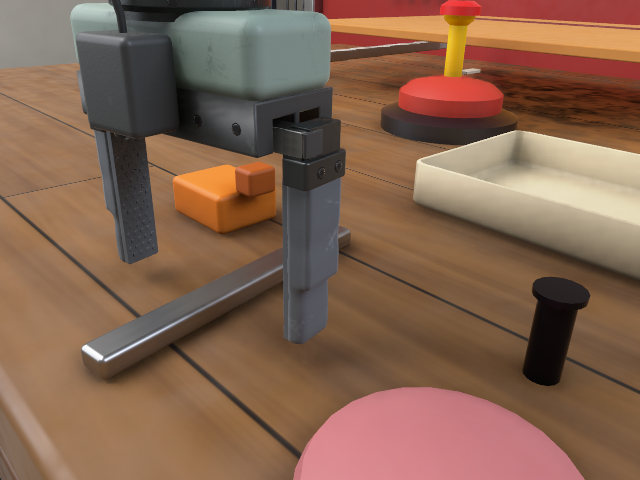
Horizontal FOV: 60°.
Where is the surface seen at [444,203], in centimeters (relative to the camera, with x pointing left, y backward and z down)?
(-9.1, -40.4, -2.7)

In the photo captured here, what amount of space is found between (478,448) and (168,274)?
0.201 m

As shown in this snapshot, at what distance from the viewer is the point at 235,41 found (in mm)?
184

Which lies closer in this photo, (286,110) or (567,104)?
(286,110)

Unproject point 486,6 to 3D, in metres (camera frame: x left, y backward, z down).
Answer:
(-0.425, -1.405, -0.596)

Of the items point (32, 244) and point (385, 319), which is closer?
point (385, 319)

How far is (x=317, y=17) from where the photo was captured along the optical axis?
0.675 feet

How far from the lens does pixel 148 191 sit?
0.982ft

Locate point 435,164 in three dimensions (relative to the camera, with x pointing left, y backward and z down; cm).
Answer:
(-9.1, -43.4, -6.0)

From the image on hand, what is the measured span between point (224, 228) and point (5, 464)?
0.177 m

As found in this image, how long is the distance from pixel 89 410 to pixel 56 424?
1.2 cm

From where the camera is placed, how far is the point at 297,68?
0.201m

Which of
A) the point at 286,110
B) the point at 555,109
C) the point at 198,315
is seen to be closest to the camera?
the point at 286,110

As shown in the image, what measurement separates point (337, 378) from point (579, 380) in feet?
0.346

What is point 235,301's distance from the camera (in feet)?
0.930

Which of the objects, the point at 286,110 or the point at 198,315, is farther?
the point at 198,315

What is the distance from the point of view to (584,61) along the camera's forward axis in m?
1.271

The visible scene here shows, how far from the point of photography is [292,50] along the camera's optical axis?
0.644ft

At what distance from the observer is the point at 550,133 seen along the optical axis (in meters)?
0.651

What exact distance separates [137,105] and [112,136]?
84 mm

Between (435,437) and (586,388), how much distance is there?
0.088 m

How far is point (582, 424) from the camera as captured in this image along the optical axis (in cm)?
21.6

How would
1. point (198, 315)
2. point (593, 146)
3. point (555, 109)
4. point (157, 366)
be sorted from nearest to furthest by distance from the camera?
point (157, 366) → point (198, 315) → point (593, 146) → point (555, 109)
